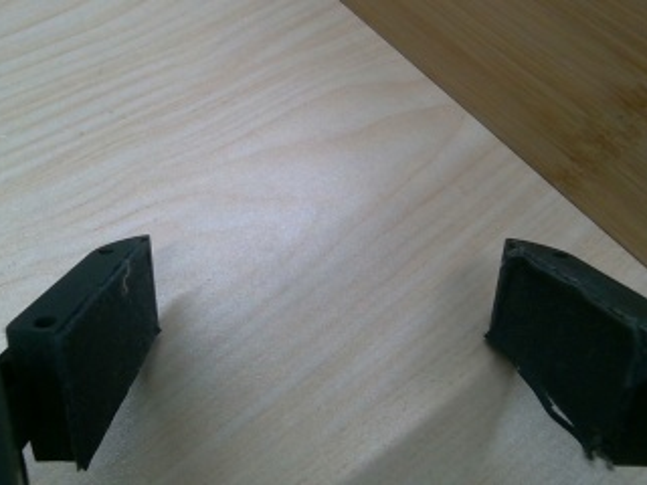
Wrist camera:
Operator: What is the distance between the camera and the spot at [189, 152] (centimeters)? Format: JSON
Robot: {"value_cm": 12.4}
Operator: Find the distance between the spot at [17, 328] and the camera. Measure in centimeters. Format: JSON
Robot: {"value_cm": 5.7}
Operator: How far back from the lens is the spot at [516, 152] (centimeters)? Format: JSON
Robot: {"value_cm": 13.0}
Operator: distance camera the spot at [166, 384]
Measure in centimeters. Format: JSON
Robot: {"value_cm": 9.4}
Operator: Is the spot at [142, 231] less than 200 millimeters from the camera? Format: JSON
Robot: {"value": true}
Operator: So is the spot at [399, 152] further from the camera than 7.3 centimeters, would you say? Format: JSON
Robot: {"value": true}
